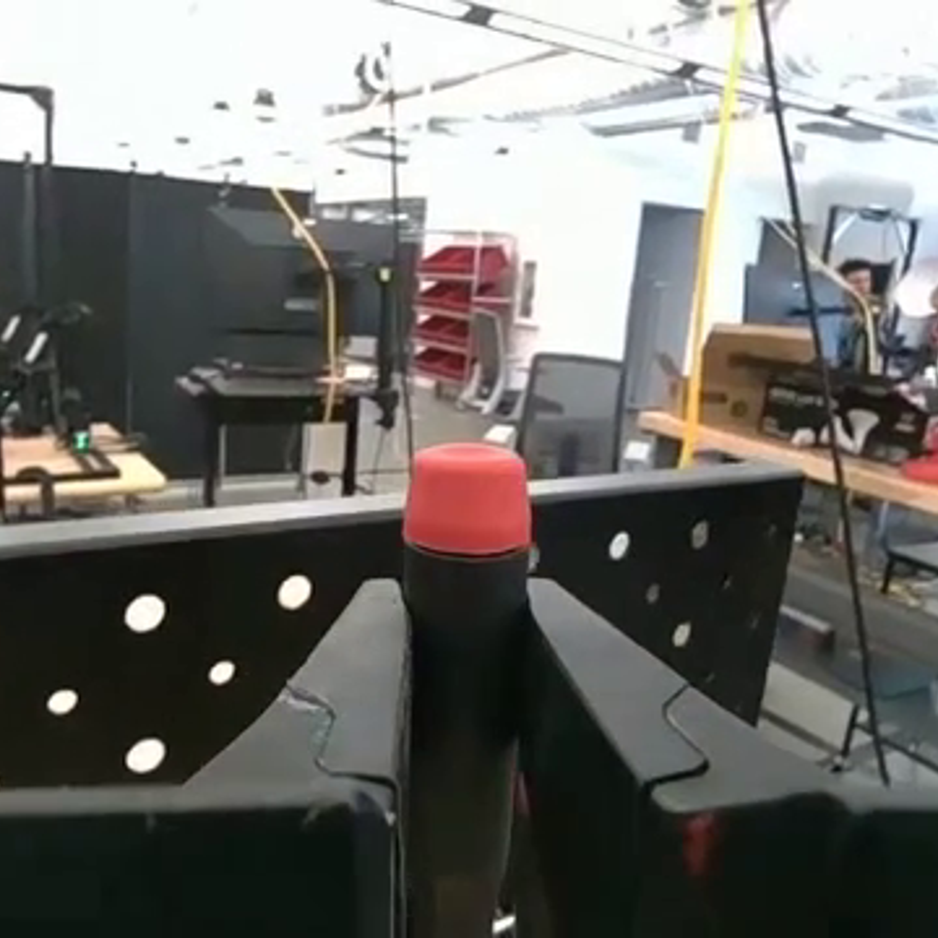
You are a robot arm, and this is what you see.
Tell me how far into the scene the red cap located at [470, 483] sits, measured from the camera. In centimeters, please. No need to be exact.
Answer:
10 centimeters
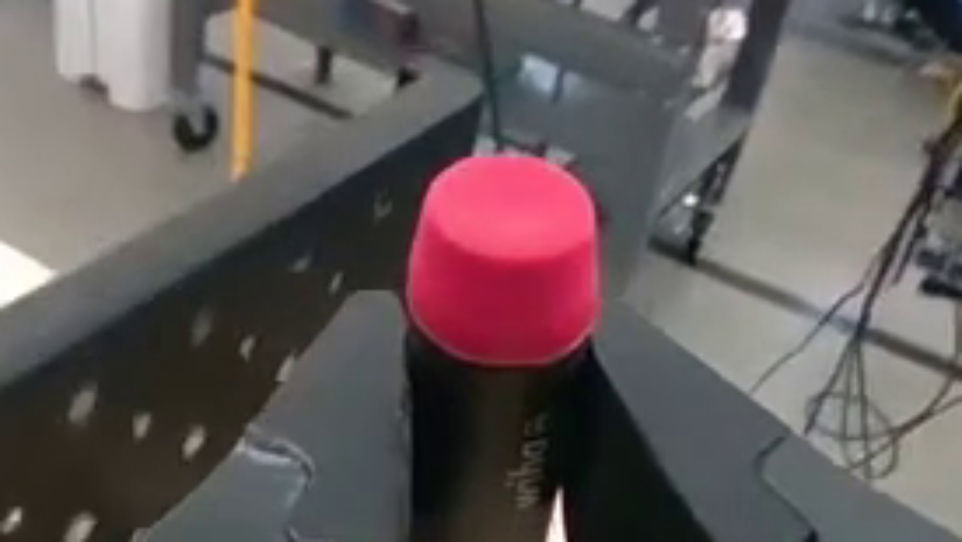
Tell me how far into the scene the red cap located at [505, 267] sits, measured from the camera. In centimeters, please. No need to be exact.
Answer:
9 centimeters
